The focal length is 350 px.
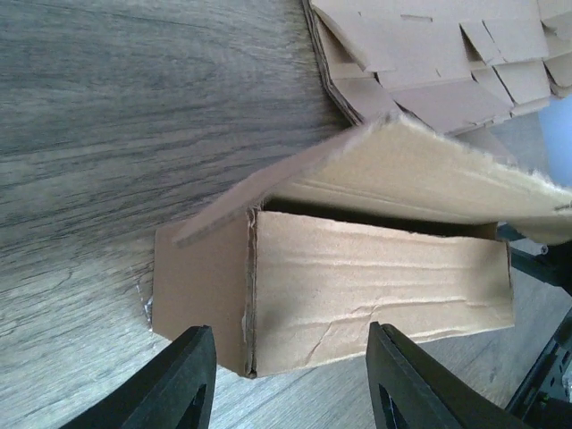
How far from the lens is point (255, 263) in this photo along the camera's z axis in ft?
0.35

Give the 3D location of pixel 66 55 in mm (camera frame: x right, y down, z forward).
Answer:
(-103, -75, 160)

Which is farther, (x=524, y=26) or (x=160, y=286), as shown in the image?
(x=524, y=26)

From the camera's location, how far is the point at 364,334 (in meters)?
0.13

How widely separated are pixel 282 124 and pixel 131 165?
102mm

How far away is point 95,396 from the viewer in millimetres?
153

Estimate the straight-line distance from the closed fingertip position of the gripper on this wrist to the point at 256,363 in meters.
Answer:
0.02

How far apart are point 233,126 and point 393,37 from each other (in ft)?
0.62

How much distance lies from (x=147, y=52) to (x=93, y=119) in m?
0.05

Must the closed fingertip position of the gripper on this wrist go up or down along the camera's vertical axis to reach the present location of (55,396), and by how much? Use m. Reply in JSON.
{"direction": "down", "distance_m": 0.040}

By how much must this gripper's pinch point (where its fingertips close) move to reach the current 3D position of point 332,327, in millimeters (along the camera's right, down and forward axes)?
(14, 4, 27)

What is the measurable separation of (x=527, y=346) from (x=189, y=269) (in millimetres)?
470

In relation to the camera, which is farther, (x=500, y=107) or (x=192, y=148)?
(x=500, y=107)

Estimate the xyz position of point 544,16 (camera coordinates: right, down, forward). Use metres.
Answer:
(0.381, -0.301, 0.519)

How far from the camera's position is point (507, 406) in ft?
1.26

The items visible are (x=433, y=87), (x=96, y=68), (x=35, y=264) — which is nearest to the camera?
(x=35, y=264)

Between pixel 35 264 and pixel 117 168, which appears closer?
pixel 35 264

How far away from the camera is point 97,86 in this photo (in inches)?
6.57

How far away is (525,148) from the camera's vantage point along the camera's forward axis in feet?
1.62

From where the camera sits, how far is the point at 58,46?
159 millimetres

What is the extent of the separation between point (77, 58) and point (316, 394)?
233 mm

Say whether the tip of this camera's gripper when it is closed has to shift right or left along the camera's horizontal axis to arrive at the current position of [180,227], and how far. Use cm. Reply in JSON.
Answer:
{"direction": "left", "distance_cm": 5.0}

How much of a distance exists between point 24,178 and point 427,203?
0.563 ft

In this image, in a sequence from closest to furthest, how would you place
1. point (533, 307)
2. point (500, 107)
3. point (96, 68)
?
point (96, 68) → point (500, 107) → point (533, 307)

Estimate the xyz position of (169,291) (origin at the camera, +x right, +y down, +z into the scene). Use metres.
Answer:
(-0.053, 0.033, 0.155)

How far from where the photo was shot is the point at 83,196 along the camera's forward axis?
15.9 centimetres

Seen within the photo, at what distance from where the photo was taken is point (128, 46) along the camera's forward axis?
0.18 m
